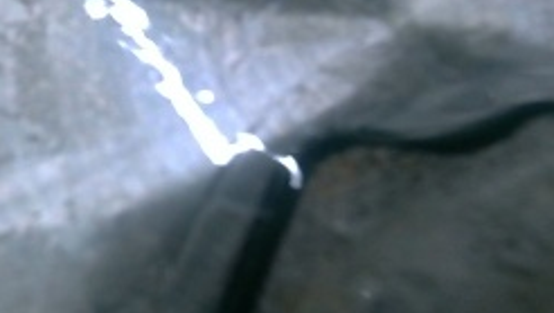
What distance is the spot at (298, 91) from the camera at? [metres] Answer: Approximately 0.161 m
Next, the distance between the spot at (284, 109) and the spot at (296, 127). [metres] Answer: Approximately 0.007 m
Depth to the spot at (284, 109), please. [metres] Answer: Approximately 0.158 m
